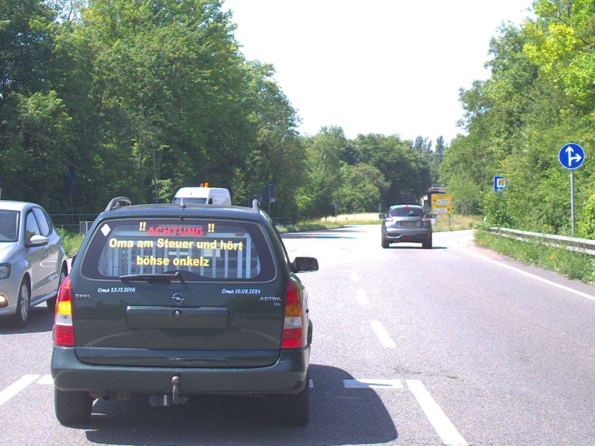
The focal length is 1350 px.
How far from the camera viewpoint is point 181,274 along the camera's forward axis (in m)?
8.55

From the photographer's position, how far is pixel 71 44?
6347cm

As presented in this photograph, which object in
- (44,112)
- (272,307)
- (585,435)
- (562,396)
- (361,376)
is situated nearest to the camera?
(272,307)

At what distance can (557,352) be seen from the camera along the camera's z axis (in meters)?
13.5

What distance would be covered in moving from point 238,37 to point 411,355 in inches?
2661

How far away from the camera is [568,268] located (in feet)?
95.5

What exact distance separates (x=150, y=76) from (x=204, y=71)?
342 cm

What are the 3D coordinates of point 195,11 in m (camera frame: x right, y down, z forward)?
(-5.88, -12.06, 77.59)

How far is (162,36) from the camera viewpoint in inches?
2897

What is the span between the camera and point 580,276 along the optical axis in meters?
26.2

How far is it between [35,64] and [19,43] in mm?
1262

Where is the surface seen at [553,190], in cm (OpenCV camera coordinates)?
(773, -97, 4111)

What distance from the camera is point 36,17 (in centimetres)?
6420

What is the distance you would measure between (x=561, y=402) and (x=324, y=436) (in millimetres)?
2387

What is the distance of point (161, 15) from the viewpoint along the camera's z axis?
74.8m

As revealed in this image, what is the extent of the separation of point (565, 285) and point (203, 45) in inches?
2109

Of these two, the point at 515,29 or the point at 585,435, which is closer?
the point at 585,435

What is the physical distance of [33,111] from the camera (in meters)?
63.2

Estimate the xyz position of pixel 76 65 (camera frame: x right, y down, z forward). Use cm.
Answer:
(-1102, -782, 6729)

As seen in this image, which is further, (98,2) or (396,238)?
(98,2)

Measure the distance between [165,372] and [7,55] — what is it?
5800cm

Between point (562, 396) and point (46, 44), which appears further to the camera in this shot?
point (46, 44)

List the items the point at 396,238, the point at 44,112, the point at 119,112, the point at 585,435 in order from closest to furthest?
the point at 585,435
the point at 396,238
the point at 44,112
the point at 119,112
